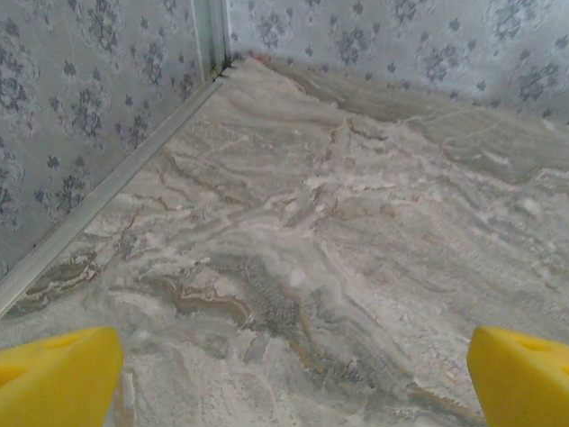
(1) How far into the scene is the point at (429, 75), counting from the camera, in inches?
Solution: The point at (429, 75) has a depth from the camera of 18.1 in.
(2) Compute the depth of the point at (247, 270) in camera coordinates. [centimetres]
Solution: The point at (247, 270) is at a depth of 27.4 cm.
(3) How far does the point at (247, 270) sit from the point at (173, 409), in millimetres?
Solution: The Euclidean distance from the point at (173, 409) to the point at (247, 270) measures 104 mm.
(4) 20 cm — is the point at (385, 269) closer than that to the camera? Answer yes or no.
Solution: No.
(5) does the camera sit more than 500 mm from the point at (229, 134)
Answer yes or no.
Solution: No.
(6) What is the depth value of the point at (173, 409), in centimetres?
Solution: The distance between the lens and the point at (173, 409) is 20.9 cm.
